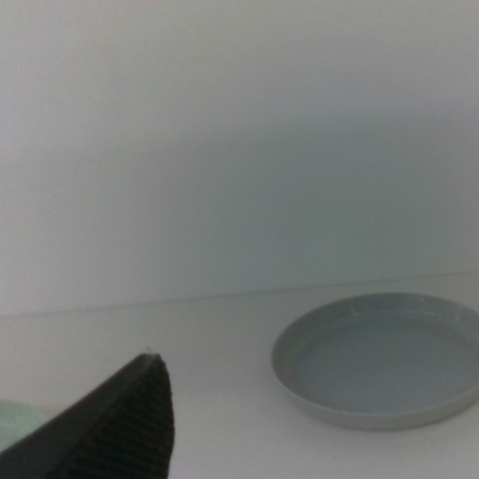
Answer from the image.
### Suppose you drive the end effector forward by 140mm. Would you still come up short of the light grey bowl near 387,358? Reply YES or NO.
YES.

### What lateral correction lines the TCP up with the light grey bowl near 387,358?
50mm right.

